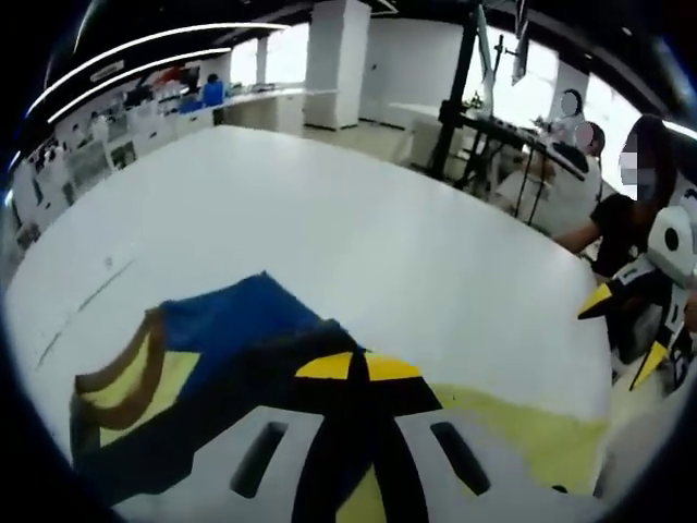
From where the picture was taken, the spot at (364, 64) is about 308.7 centimeters away.
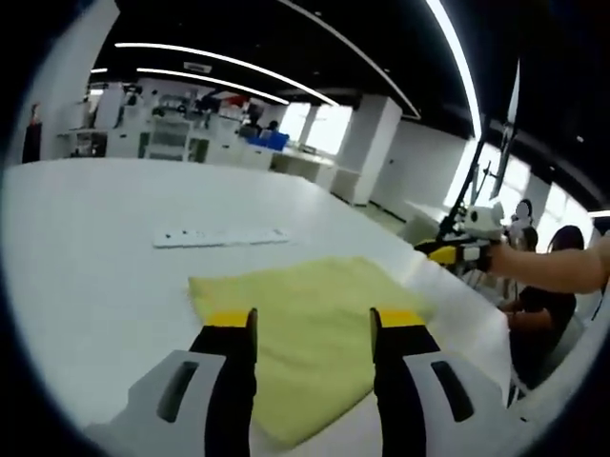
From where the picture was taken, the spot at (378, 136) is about 385.5 centimeters away.
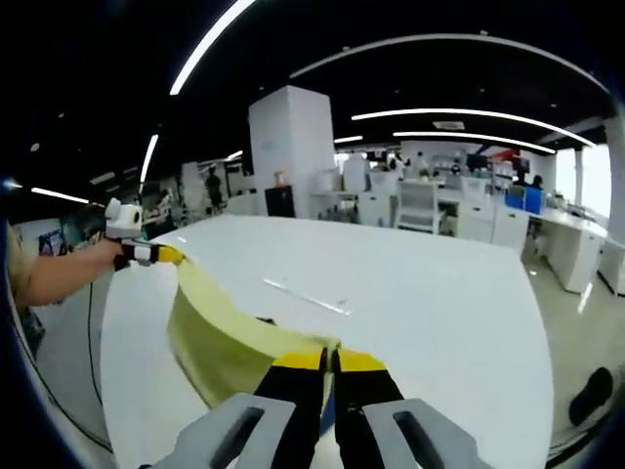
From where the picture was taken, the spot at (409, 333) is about 33.4 centimeters away.
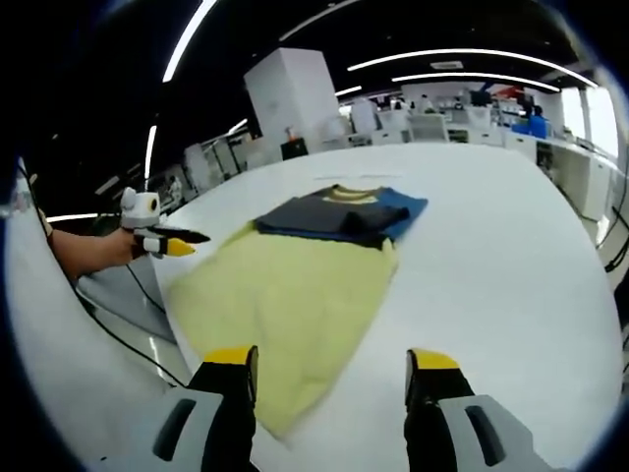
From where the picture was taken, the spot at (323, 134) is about 281.0 centimeters away.
